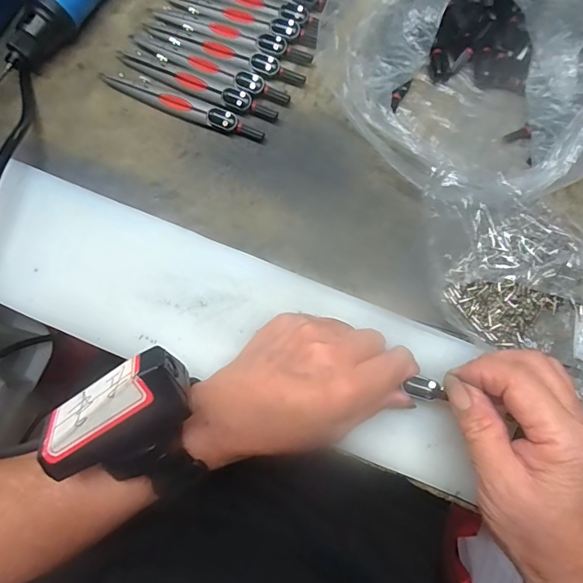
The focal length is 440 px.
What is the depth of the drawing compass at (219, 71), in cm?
32.9
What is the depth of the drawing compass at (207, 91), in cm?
32.7
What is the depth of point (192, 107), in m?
0.318
